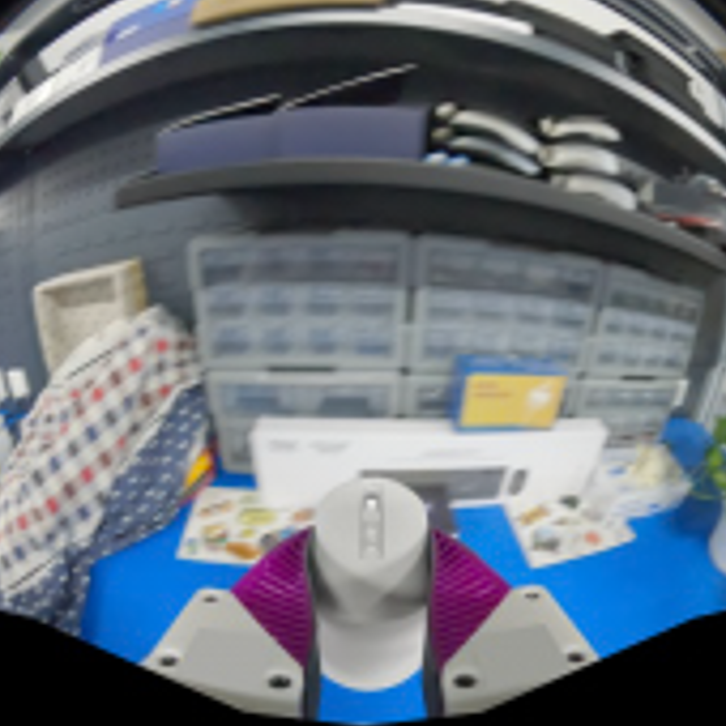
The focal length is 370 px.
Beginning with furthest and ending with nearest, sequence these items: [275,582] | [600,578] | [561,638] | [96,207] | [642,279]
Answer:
[96,207] → [642,279] → [600,578] → [275,582] → [561,638]

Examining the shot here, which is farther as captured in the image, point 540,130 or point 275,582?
point 540,130

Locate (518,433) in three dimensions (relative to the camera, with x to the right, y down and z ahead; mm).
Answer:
(216, 95, 480)

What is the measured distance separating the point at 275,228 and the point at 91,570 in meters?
0.541

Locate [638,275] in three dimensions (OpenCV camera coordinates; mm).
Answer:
(420, -143, 444)

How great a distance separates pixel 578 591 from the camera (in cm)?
36.7

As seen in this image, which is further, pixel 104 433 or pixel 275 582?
pixel 104 433

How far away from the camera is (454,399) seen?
48.9cm

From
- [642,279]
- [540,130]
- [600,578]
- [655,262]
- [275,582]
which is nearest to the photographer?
[275,582]

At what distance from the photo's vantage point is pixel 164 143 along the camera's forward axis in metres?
0.325

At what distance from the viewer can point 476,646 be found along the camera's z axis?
0.221ft

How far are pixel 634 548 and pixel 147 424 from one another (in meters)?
0.774

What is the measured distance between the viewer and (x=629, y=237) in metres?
0.575

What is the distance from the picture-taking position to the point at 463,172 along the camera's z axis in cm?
28.1

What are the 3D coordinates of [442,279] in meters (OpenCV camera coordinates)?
(0.099, -0.106, 0.458)

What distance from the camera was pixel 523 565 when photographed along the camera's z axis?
423 mm

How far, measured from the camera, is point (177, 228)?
571 millimetres

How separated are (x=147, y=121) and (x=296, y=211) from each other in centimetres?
35.5

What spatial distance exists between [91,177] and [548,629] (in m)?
0.847

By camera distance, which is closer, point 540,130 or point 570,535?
point 540,130

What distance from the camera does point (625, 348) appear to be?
50.2 cm

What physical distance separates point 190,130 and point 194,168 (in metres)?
0.050

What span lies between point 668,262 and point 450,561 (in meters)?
0.858
